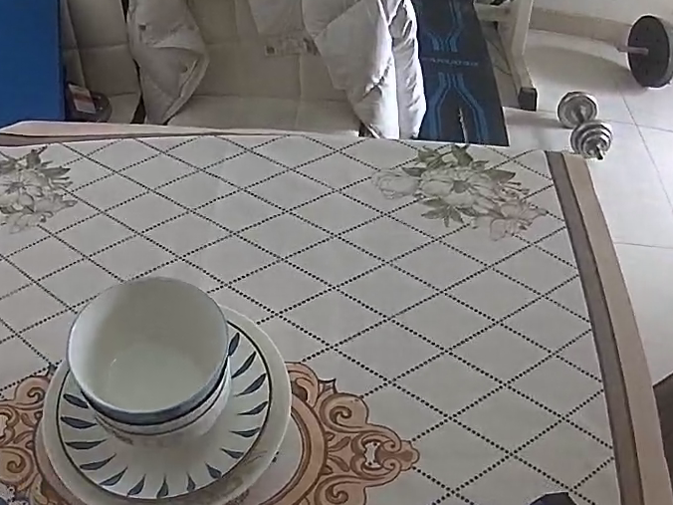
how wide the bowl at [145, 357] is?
4.5 inches

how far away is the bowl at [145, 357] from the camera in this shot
17.1 inches

